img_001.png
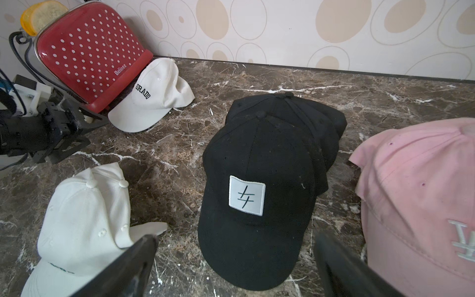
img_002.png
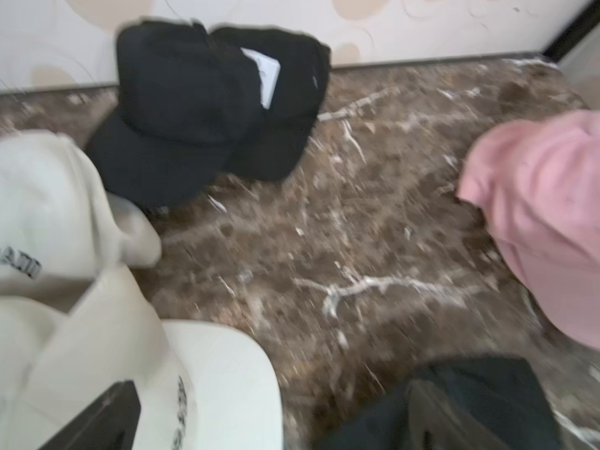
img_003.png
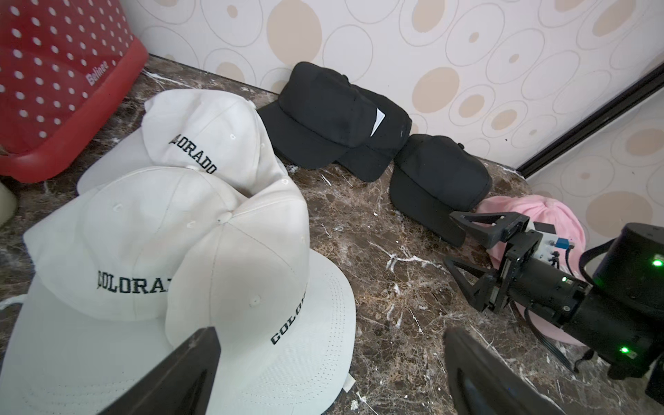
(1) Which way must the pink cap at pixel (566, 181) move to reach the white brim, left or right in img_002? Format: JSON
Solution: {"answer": "left"}
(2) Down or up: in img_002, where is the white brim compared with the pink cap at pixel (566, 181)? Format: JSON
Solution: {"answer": "down"}
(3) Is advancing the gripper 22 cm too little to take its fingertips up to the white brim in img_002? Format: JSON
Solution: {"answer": false}
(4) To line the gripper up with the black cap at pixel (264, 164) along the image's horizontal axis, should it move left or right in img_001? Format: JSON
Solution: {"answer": "right"}
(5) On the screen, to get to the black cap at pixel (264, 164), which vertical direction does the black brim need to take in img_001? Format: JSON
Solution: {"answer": "up"}
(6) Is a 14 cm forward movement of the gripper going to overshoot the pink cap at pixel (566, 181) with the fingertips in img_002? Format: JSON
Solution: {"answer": false}
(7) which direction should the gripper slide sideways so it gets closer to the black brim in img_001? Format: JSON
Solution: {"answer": "right"}
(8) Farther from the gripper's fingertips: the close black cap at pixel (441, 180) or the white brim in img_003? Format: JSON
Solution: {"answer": "close black cap"}
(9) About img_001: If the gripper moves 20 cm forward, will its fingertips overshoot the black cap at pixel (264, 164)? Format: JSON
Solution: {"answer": true}
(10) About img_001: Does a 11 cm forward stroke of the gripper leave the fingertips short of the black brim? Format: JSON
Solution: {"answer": false}
